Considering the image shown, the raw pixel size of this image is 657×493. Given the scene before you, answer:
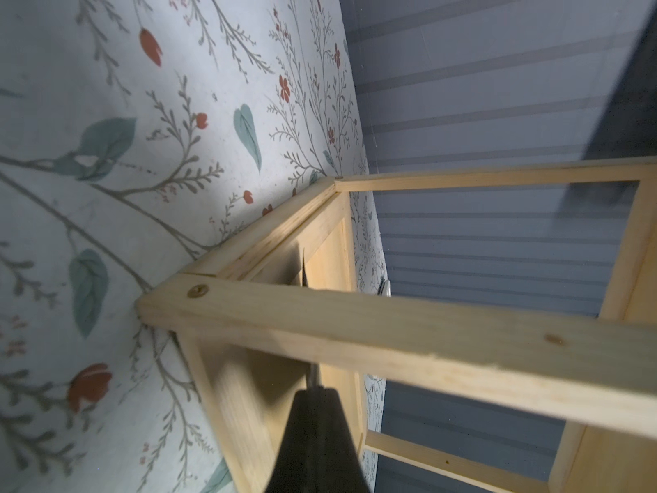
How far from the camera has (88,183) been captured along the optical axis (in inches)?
3.00

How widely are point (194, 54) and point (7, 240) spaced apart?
0.090 meters

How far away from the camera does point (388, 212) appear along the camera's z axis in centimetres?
52.4

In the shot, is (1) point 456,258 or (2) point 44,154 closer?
(2) point 44,154

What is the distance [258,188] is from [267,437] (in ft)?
0.383

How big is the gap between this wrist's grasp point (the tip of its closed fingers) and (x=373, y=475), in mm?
571

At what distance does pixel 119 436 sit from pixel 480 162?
462 mm

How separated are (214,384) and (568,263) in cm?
62.7

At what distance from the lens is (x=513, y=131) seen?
367 mm

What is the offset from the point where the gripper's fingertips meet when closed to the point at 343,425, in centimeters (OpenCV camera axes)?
(1.0, -0.5, -2.0)

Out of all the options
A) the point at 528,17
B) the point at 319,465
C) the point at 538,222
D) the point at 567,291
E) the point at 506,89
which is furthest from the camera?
the point at 567,291

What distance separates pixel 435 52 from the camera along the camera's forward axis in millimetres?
319

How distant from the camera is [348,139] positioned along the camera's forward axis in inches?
12.62

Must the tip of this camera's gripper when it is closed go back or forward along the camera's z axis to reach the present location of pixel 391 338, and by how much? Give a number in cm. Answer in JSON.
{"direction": "back", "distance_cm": 3.2}

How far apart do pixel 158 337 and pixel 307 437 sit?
0.217 feet

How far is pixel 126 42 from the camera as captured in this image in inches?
3.35

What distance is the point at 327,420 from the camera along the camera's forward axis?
77mm

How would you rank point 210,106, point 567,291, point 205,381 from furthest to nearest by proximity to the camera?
point 567,291, point 210,106, point 205,381

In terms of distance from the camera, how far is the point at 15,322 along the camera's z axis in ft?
0.206

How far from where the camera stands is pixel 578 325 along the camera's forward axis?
62mm

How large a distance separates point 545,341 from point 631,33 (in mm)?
385

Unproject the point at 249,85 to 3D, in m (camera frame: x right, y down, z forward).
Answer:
(-0.042, -0.080, 0.145)

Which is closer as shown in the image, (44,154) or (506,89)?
(44,154)

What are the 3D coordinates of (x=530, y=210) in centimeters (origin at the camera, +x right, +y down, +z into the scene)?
(31.5, -5.2, 45.3)

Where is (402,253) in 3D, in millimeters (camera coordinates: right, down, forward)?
(157, 15, 608)

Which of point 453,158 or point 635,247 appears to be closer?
point 635,247

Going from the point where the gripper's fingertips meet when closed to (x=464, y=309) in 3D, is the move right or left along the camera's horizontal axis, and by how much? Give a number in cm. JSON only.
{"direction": "right", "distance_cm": 3.8}
